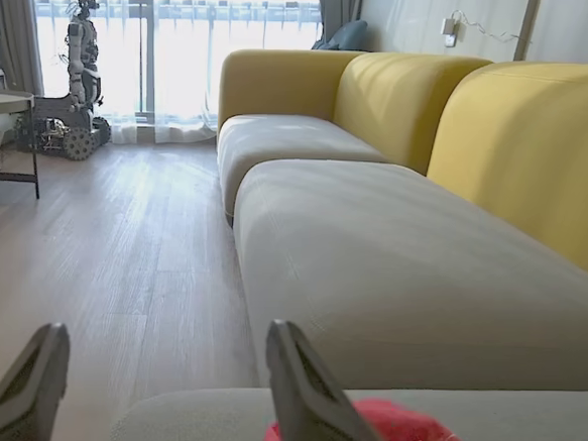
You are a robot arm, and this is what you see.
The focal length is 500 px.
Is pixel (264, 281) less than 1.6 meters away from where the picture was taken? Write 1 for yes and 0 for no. 1
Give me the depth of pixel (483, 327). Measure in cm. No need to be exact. roughly 75 centimeters
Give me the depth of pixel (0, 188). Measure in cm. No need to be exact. roughly 233 centimeters
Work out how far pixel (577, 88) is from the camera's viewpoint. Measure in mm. roughly 1220 millimeters
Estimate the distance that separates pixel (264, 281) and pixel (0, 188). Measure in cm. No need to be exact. roughly 196 centimeters
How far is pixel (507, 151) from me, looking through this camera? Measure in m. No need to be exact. roughly 1.34 meters
